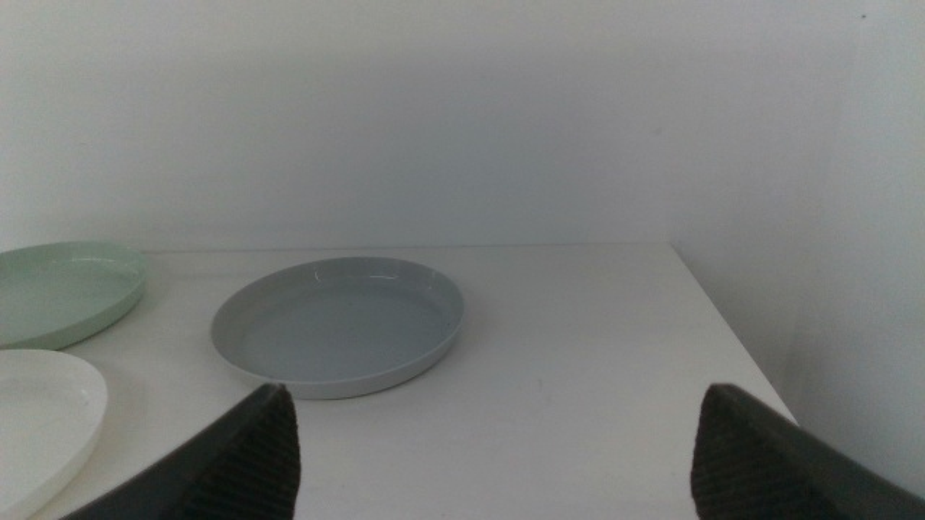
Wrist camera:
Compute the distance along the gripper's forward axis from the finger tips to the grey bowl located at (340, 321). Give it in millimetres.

369 millimetres

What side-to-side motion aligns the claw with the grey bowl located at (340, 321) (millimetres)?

103 millimetres left

